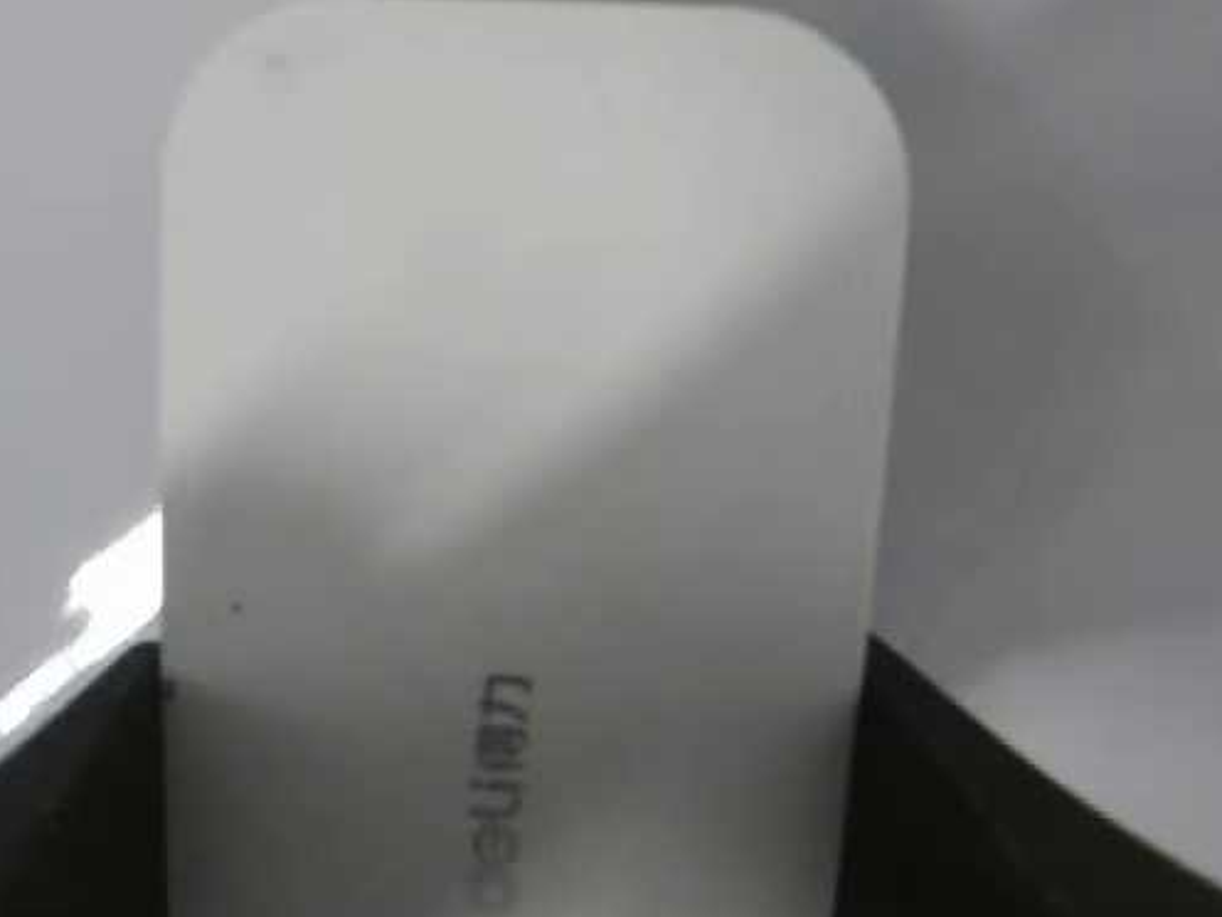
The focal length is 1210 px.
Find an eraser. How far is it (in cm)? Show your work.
Location: (516, 407)
Opposite edges: (168, 547), (875, 547)
Apparent span = 875 - 168 = 707 px
Physical span ≈ 5.9 cm
Distance = focal length · physical span / apparent span = 1210 · 5.9 / 707 = 10.1 cm
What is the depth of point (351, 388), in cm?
9.8
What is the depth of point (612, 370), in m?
0.097
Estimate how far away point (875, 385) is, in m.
0.098
